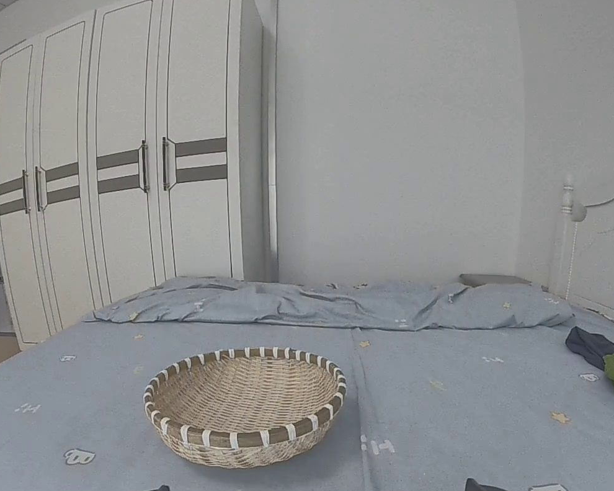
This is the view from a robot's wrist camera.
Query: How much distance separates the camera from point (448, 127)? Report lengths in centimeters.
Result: 186.6 centimeters
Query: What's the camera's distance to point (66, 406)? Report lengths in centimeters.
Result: 43.7 centimeters
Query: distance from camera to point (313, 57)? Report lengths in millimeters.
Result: 1892 millimeters
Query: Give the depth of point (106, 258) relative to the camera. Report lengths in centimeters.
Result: 148.7 centimeters
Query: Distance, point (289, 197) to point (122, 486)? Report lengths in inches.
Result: 69.4 inches
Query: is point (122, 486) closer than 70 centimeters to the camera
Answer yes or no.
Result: yes
